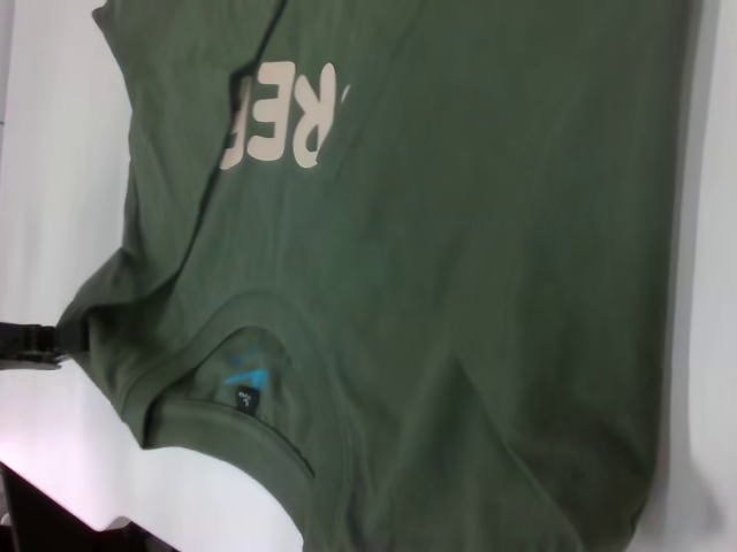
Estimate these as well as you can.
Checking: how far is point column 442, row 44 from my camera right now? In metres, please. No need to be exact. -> ~0.29 m
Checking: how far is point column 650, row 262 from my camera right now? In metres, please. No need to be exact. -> ~0.21 m
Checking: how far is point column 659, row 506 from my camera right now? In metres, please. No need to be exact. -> ~0.21 m
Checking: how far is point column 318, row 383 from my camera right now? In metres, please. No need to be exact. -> ~0.34 m
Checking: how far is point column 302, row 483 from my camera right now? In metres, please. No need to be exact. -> ~0.34 m
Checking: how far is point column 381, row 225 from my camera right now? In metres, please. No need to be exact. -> ~0.31 m
